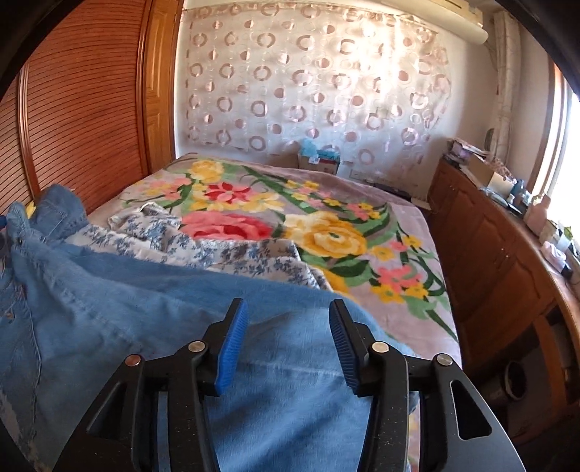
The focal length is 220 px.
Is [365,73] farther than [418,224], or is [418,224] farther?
[365,73]

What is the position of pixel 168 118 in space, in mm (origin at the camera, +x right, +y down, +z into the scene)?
(-1036, -1153, 1570)

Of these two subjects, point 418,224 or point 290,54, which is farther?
point 290,54

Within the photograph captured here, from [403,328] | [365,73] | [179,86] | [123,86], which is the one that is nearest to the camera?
[403,328]

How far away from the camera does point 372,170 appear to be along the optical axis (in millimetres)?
1644

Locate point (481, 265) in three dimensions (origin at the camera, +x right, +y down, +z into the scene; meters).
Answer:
(1.084, 0.084, 0.929)

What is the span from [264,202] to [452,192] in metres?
1.344

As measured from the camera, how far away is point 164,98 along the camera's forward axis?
1.419 metres

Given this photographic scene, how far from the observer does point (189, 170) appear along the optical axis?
1.009m

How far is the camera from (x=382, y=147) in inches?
60.20

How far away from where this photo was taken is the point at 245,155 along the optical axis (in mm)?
1802

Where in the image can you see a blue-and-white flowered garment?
(203, 247)

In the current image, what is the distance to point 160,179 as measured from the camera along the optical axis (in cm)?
90.5

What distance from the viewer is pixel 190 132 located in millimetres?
1734

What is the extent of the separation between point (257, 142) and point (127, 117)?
3.704 ft

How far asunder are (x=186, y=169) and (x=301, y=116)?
1.015 m

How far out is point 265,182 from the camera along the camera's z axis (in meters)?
1.013

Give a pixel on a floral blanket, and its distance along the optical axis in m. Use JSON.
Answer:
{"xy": [326, 232], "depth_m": 0.779}

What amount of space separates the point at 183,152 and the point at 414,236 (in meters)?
2.004
